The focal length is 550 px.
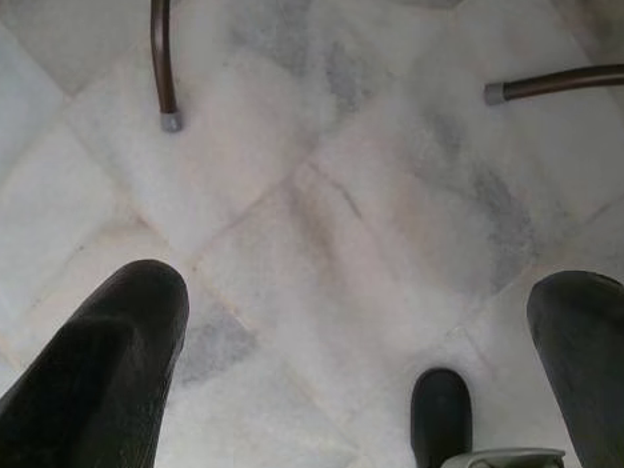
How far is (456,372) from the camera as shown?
0.628m

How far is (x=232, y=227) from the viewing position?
2.224 ft

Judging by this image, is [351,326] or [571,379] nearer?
[571,379]

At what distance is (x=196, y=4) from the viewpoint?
0.720 meters

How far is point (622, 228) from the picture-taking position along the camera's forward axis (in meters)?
0.633

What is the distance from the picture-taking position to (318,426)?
0.636 metres

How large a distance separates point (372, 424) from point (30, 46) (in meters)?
0.661

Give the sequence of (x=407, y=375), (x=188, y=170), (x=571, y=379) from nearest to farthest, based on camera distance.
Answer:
(x=571, y=379), (x=407, y=375), (x=188, y=170)

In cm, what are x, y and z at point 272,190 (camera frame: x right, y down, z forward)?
(-4.9, -5.4, 67.9)

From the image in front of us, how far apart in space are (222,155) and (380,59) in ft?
0.762

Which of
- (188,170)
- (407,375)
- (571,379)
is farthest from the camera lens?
(188,170)

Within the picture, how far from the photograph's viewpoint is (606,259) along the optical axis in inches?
24.79

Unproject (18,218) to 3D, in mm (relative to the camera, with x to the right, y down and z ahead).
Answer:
(-380, -20, 708)

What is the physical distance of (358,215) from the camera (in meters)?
0.665

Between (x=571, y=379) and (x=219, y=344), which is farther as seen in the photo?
(x=219, y=344)

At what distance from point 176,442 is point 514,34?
0.650 metres

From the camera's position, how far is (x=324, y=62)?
694 mm

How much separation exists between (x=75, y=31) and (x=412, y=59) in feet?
1.454

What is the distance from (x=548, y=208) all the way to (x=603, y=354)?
61.6 cm

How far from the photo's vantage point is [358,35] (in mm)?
694

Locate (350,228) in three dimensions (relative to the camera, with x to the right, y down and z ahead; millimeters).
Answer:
(46, -6, 664)

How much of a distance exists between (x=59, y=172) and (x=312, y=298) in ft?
1.203
